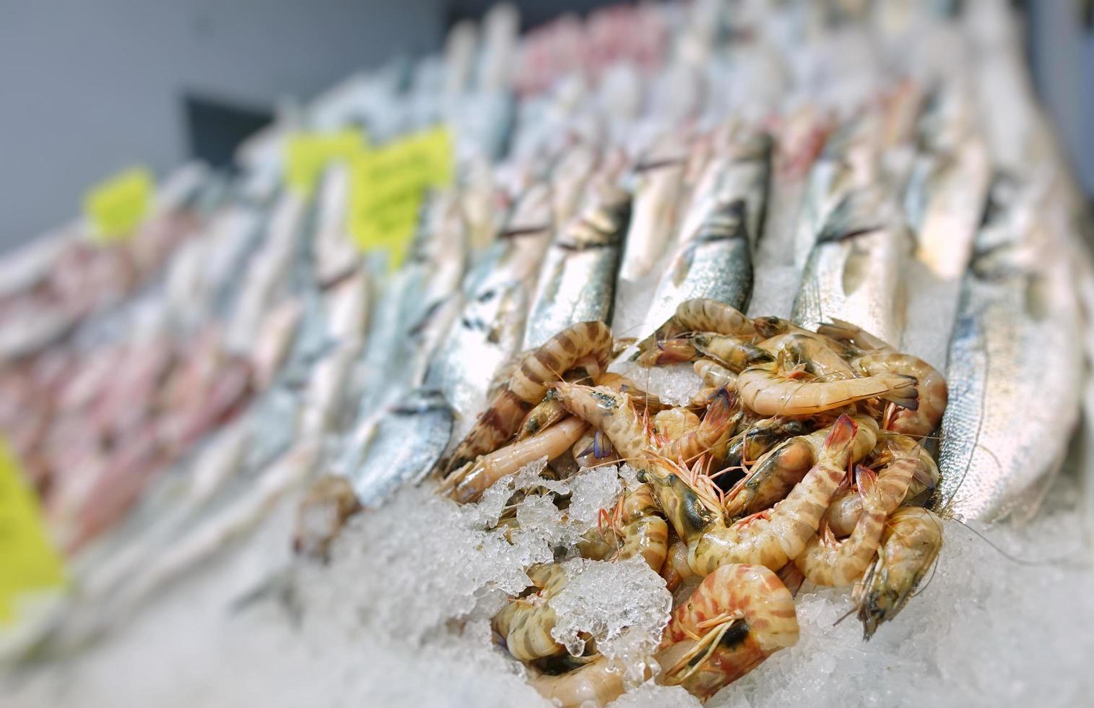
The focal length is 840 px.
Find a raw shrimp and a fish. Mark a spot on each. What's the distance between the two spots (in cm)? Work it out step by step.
Raw shrimp: at (764, 525), depth ≈ 40.2 cm
Fish: at (1011, 376), depth ≈ 54.7 cm
Offset across the image ≈ 20.9 cm
Depth offset = 54.7 − 40.2 = 14.5 cm
Total distance = √(offset across the image² + depth offset²) = √(20.9² + 14.5²) = 25.4 cm
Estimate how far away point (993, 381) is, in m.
0.54
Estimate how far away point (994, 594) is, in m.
0.45
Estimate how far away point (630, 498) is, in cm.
43.8
